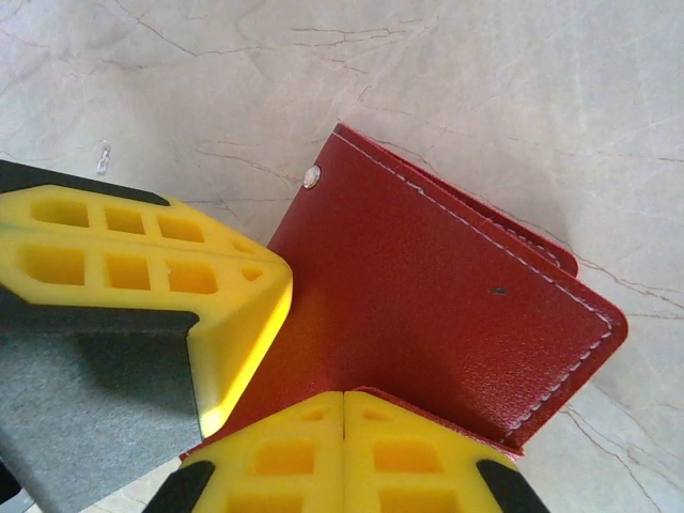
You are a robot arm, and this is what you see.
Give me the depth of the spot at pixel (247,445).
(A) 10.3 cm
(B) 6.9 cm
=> B
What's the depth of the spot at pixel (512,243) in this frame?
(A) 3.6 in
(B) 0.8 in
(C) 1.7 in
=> A
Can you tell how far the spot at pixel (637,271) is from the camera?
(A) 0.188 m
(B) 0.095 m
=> B
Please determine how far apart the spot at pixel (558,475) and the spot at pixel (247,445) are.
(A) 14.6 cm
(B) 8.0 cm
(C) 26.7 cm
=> B
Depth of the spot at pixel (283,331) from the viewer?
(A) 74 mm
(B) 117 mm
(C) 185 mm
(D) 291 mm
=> B
